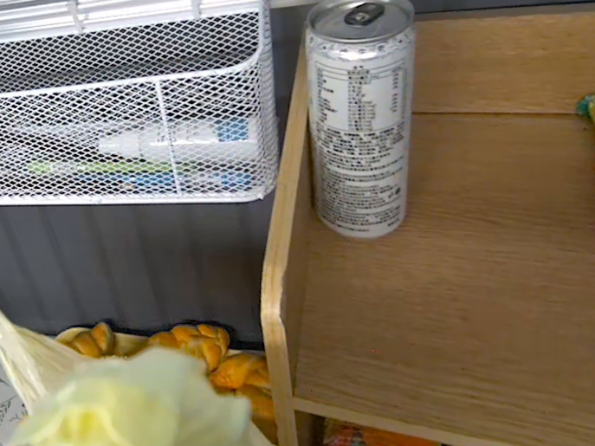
nearer the camera, the spot at (268, 116) or the spot at (530, 416):
the spot at (530, 416)
3D dist the spot at (106, 109) to the spot at (530, 416):
27 centimeters
the spot at (532, 342) z-depth:
40 centimeters
the spot at (283, 166) camera depth:
38 centimeters
measured distance the spot at (268, 116) to the spot at (283, 166):
6 centimeters
measured depth of the spot at (106, 109):
38 centimeters
